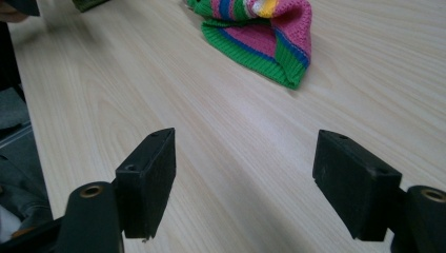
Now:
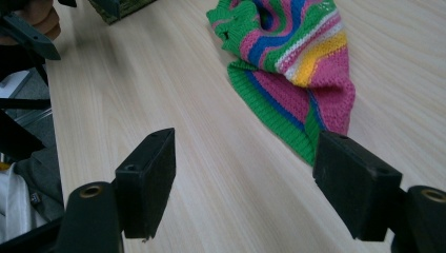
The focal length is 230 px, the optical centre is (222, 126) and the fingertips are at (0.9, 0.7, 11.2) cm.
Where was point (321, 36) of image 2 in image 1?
out of view
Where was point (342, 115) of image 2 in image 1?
[304, 27]
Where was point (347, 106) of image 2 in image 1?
[307, 19]
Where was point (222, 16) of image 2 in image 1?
out of view
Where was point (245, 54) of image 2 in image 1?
[216, 6]
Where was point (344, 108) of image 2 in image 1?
[304, 21]
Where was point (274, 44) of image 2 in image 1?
out of view
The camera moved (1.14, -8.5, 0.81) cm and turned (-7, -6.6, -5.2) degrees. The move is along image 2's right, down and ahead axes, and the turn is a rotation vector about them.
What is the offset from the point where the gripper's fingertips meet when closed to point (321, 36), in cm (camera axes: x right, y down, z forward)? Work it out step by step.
In image 1: out of view, so can't triangulate
Estimated depth ~ 18.5 cm
Right of the camera = (x - centre x) * depth / focal length = (321 - 222) * 18.5 / 230 = 8.0 cm
Down from the camera = (y - centre y) * depth / focal length = (36 - 126) * 18.5 / 230 = -7.2 cm
Offset = (right, down, depth) - fingertips = (8.0, -7.2, 18.5) - (0.9, 0.7, 11.2) = (7.1, -7.9, 7.3) cm
If I closed now, would that point be between the fingertips? no
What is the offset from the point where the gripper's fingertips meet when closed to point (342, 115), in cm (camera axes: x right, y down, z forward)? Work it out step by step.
In image 1: (304, 27)
Lens distortion: small
With the camera's turn undone = (304, 27) rotated by (7, 6.6, 5.2) degrees = (353, -5)
Shift in y = -5 - 115 = -120 px
Pixels from centre = -5 - 126 = -131 px
Depth = (focal length * move down - pixels from centre * move ahead) / shift = (230 * (-8.5) - (-131) * 0.81) / (-120) = (-1955 - (-106.11)) / (-120) = -1848.89 / (-120) = 15.4 cm
Right of the camera = (x - centre x) * depth / focal length = (342 - 222) * 15.4 / 230 = 8.0 cm
Down from the camera = (y - centre y) * depth / focal length = (115 - 126) * 15.4 / 230 = -0.7 cm
Offset = (right, down, depth) - fingertips = (8.0, -0.7, 15.4) - (0.9, 0.7, 11.2) = (7.1, -1.4, 4.2) cm
If I closed now, would that point be between the fingertips? no
